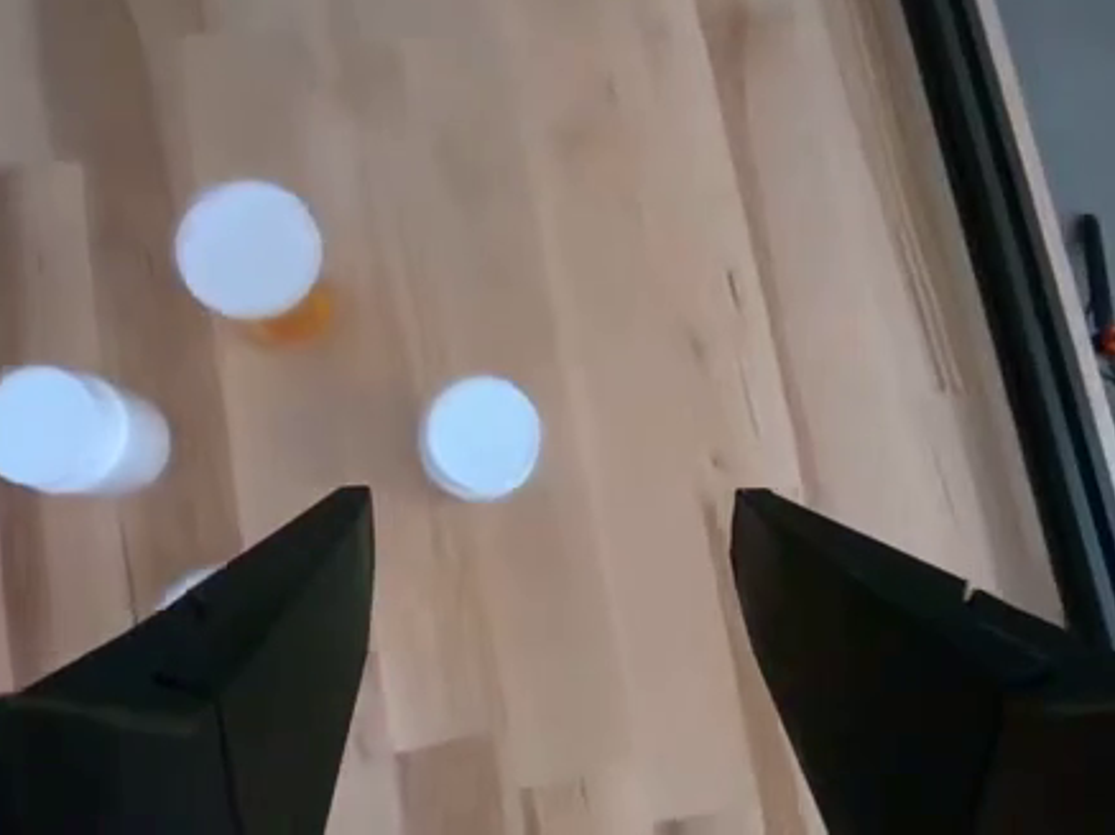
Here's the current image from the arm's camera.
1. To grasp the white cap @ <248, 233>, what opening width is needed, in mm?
45 millimeters
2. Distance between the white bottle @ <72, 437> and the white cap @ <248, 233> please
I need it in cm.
8.2 centimeters
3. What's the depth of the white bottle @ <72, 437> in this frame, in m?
0.247 meters
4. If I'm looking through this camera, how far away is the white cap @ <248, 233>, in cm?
26.5 centimeters
